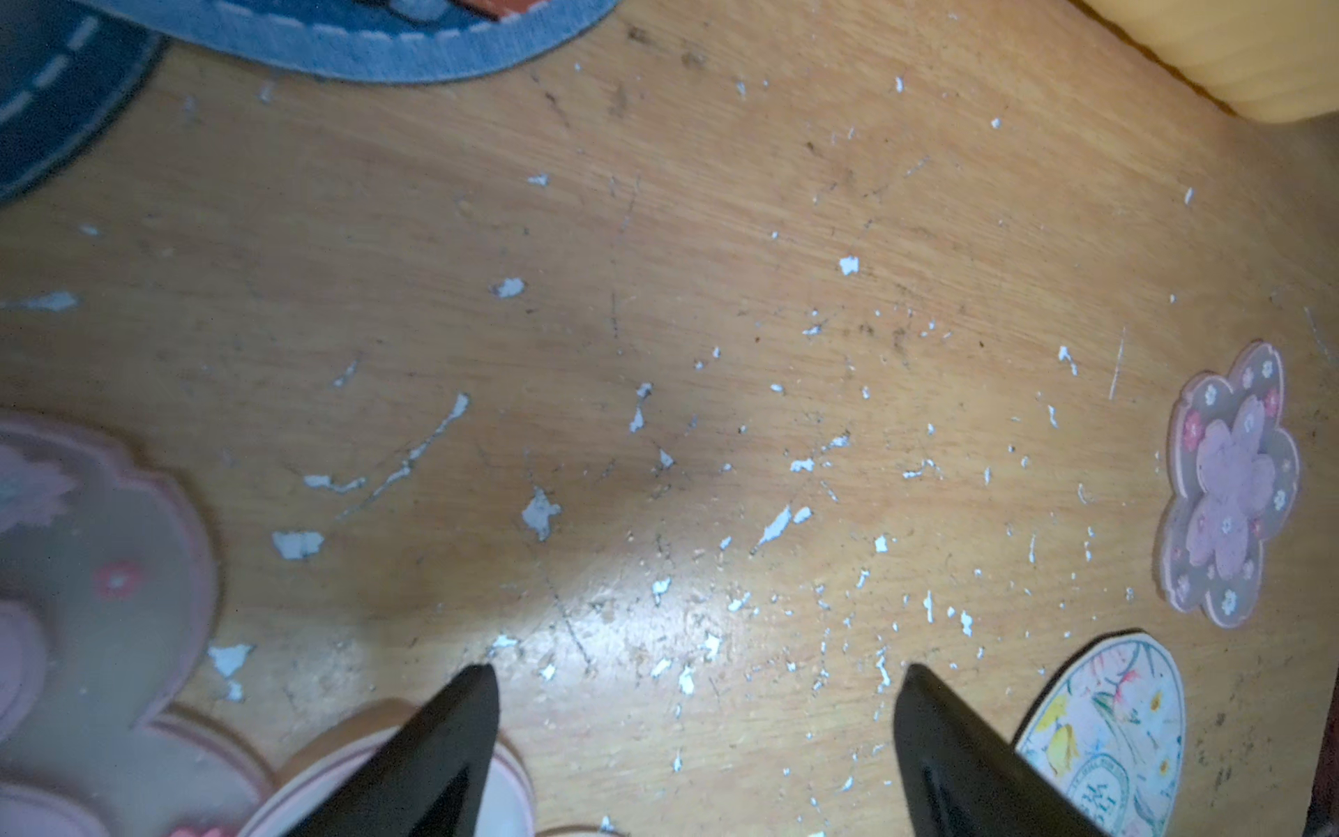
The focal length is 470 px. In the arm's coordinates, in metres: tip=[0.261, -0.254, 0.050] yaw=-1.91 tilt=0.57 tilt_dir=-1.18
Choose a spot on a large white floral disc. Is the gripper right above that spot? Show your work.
Large white floral disc: pixel (1108, 725)
Where the gripper would land: (615, 598)
Error right in the picture ≈ 0.255 m
Error up in the picture ≈ -0.112 m
Picture right, in the arm's axes = (cos(yaw), sin(yaw)) = (cos(-1.91), sin(-1.91)) = (-0.333, -0.943)
Picture up, in the arm's axes = (-sin(yaw), cos(yaw)) = (0.943, -0.333)
Move = error right * picture right + error up * picture up = 0.255 * (-0.333, -0.943) + (-0.112) * (0.943, -0.333) = (-0.191, -0.203) m
Goal = tip + move = (0.261, -0.254) + (-0.191, -0.203) = (0.070, -0.457) m
Distance to move = sqrt((-0.191)^2 + (-0.203)^2) = 0.279 m
Lined up (within 0.02 m)? 0.279 >= 0.02, so no
